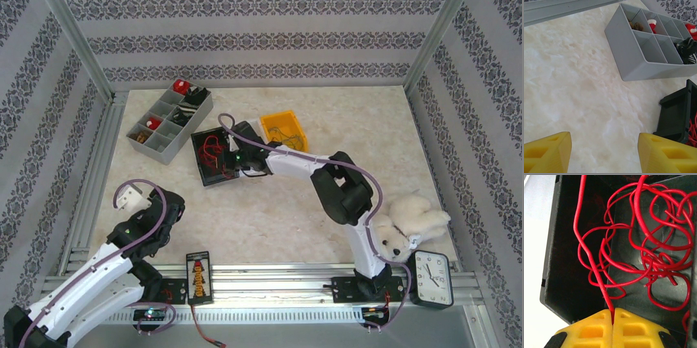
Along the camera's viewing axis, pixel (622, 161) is 9.5in out.
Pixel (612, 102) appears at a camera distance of 11.1in.
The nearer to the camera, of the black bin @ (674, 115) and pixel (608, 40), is the black bin @ (674, 115).
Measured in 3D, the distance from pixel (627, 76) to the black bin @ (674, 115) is 4.8in.
